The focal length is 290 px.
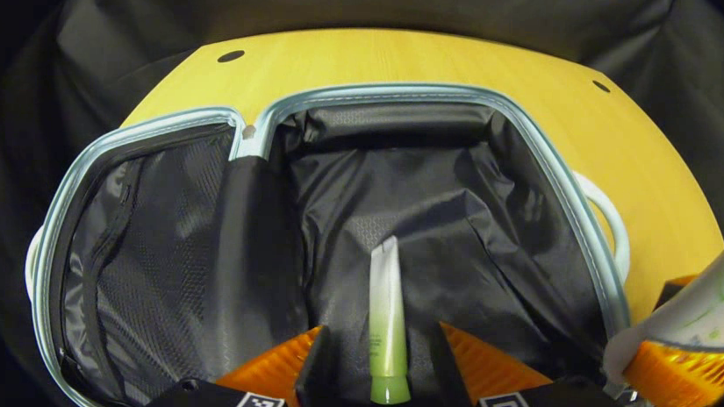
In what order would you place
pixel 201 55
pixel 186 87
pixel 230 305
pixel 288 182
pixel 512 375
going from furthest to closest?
pixel 201 55
pixel 186 87
pixel 288 182
pixel 230 305
pixel 512 375

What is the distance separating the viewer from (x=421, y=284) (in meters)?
0.192

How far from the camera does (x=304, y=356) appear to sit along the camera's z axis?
0.107m

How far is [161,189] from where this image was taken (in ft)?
0.681

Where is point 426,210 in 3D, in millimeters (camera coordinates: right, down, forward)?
(53, 7, 225)

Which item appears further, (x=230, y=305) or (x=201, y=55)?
(x=201, y=55)

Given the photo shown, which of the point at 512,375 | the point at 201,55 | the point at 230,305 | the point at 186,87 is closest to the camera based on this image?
the point at 512,375

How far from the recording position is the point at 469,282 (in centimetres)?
19.2

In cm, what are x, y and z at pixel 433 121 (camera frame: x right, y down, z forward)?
(6.6, -8.8, 24.5)

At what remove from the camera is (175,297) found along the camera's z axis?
0.501 feet

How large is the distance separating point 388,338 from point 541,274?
0.125 meters

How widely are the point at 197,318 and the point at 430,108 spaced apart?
26.6 cm

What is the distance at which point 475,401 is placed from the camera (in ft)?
0.205

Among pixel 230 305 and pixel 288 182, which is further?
pixel 288 182

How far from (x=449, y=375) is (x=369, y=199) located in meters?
0.169

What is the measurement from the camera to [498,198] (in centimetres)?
23.3

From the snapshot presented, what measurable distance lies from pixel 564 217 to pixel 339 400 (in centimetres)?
21.9

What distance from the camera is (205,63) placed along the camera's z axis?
43.5 centimetres

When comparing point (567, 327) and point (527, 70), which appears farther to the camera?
point (527, 70)

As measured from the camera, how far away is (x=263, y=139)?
0.643 feet

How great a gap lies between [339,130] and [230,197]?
12.5cm

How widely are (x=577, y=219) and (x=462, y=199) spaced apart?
0.102 m

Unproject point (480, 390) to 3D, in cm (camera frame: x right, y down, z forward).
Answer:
(3.9, 7.2, 6.8)
